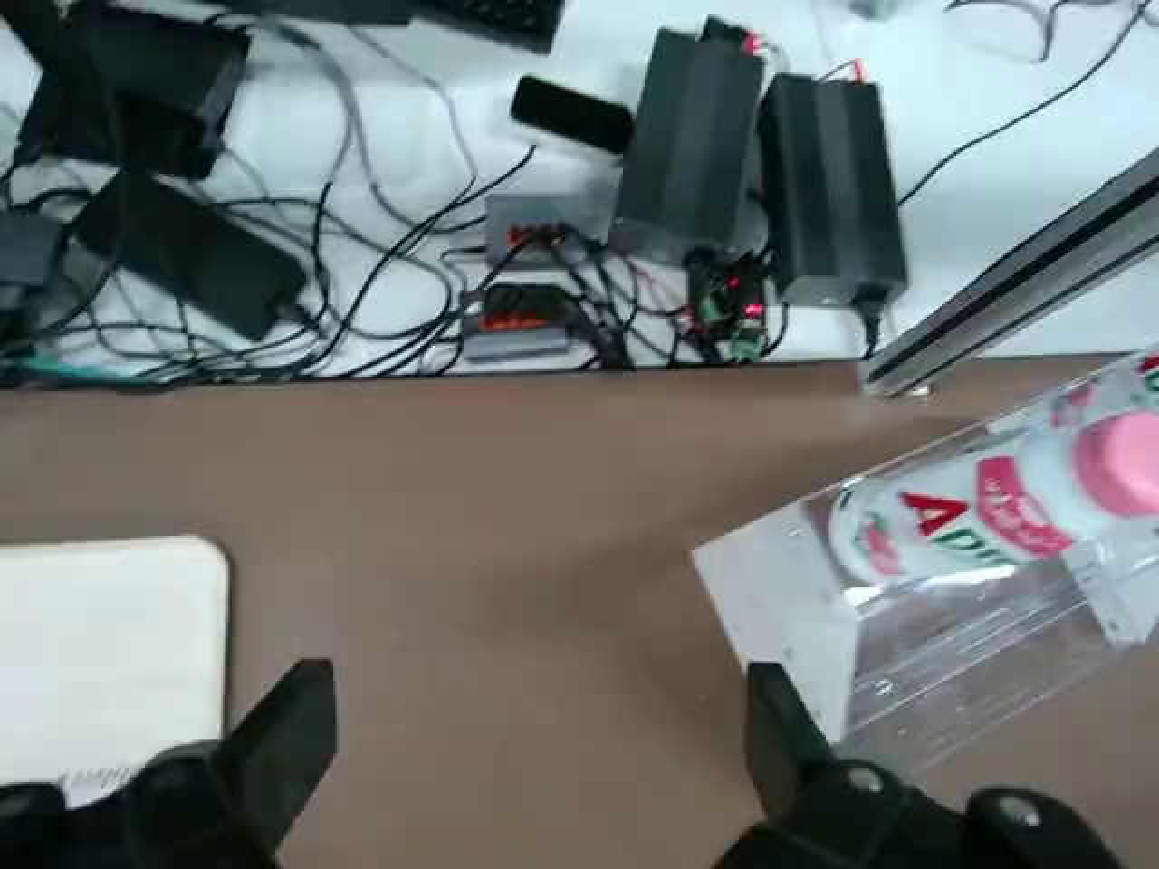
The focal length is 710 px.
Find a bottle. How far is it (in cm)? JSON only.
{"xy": [1027, 493], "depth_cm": 29.7}
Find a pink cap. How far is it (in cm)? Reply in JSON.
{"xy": [1116, 451], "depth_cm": 26.0}
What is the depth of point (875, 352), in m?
0.718
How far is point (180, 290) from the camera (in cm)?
61.1
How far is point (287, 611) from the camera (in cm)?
56.7
